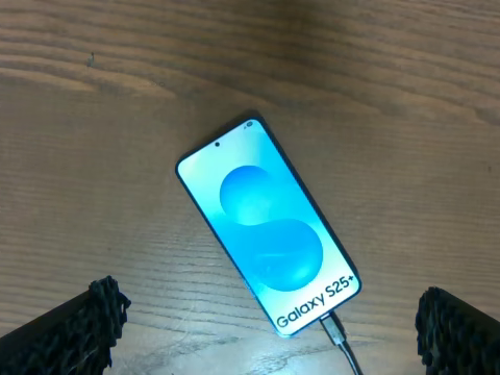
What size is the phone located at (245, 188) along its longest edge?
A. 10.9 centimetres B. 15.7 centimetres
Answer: B. 15.7 centimetres
